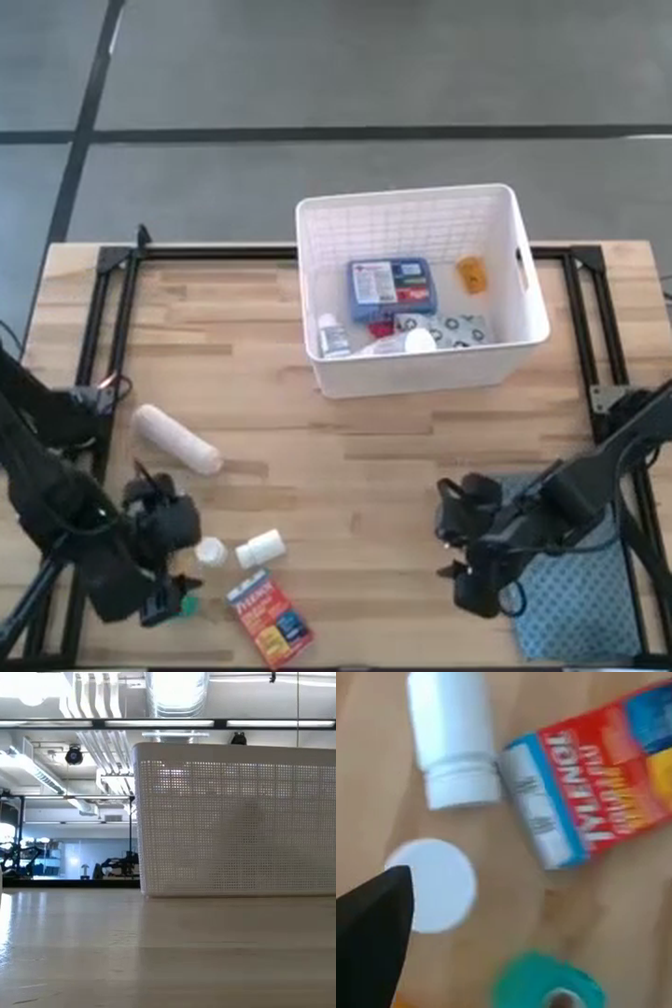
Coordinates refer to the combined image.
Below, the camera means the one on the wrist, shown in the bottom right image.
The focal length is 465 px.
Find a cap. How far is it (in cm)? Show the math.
Location: (433, 885)
Opposite edges: (418, 839), (454, 926)
Apparent size = sqrt((454 - 418)**2 + (926 - 839)**2) = 94 px
Actual size ~ 3.5 cm
Depth = focal length * actual size / apparent size = 465 * 3.5 / 94 = 17.3 cm
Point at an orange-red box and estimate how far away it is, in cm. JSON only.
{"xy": [625, 768], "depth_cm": 24.7}
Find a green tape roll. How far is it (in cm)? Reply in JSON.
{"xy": [548, 1005], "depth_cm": 19.4}
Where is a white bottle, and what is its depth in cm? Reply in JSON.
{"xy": [452, 734], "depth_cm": 21.2}
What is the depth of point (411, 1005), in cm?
22.7
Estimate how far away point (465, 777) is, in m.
0.214
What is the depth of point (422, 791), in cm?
24.1
